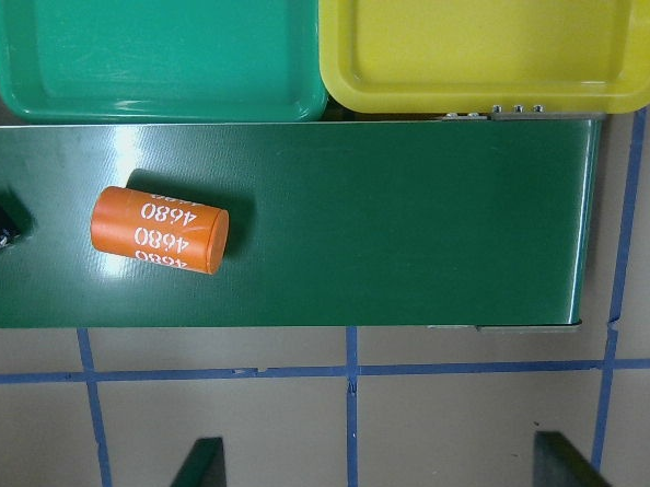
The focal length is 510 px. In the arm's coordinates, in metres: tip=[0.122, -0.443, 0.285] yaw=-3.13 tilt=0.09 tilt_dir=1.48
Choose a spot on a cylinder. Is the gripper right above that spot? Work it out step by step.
Cylinder: pixel (164, 230)
Where the gripper would land: (357, 281)
Error right in the picture ≈ -0.130 m
Error up in the picture ≈ 0.045 m
Picture right, in the arm's axes = (cos(yaw), sin(yaw)) = (cos(-3.13), sin(-3.13)) = (-1.000, -0.012)
Picture up, in the arm's axes = (-sin(yaw), cos(yaw)) = (0.012, -1.000)
Move = error right * picture right + error up * picture up = -0.130 * (-1.000, -0.012) + 0.045 * (0.012, -1.000) = (0.131, -0.043) m
Target = tip + move = (0.122, -0.443) + (0.131, -0.043) = (0.253, -0.486) m
Length of the move = sqrt(0.131^2 + (-0.043)^2) = 0.138 m
Lined up (within 0.02 m)? 0.138 >= 0.02, so no
